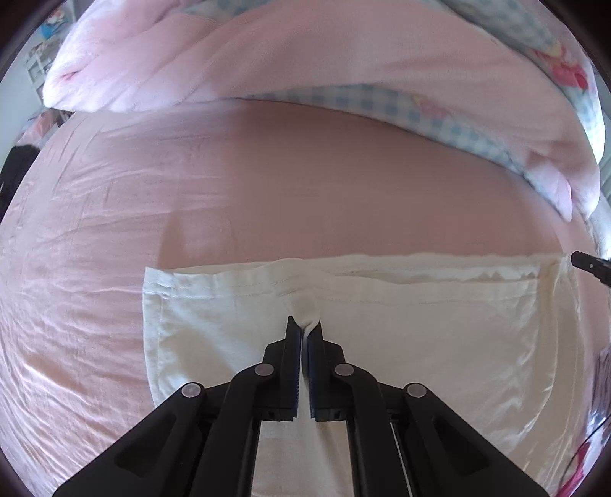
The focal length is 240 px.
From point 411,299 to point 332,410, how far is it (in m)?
0.125

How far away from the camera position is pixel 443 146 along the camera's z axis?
9.85 inches

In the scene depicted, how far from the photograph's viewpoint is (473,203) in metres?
0.220

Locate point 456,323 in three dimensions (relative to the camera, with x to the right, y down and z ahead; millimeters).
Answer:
(126, 53, 159)

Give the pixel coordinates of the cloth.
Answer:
(420,325)

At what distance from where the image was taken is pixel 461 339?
15.3 centimetres

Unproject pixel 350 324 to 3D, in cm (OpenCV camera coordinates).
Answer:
(3.2, 4.3, 15.2)

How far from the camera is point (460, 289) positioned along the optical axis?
16.5 cm

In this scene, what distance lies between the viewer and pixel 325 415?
0.060m

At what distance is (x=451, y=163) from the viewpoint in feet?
0.789

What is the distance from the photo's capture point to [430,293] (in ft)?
0.533

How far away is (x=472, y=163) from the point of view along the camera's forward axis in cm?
24.7
